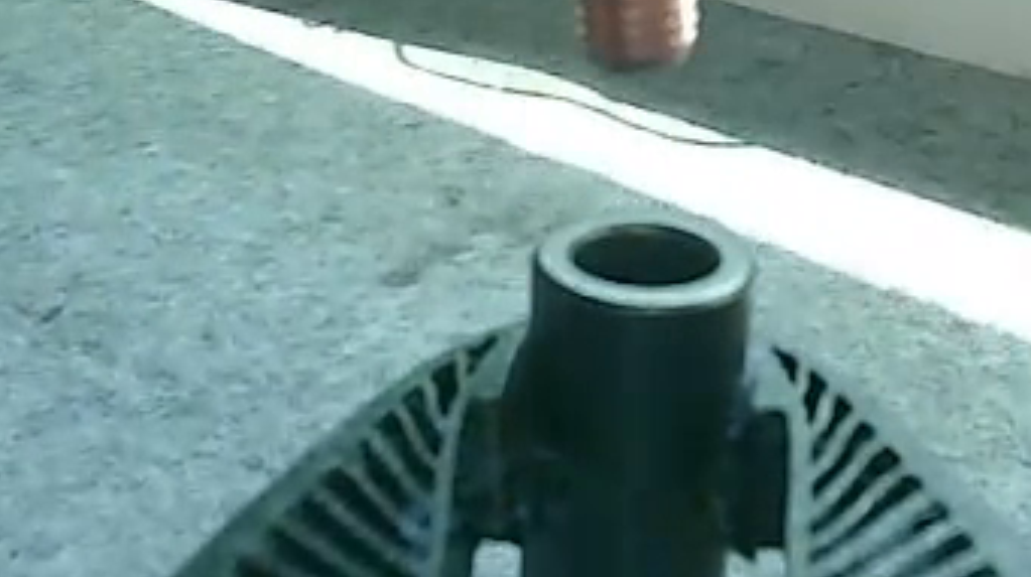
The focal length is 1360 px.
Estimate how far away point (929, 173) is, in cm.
44.7
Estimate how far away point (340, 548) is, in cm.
9.4
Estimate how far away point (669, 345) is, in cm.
11.2
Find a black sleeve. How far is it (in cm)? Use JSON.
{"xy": [624, 421], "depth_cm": 11.3}
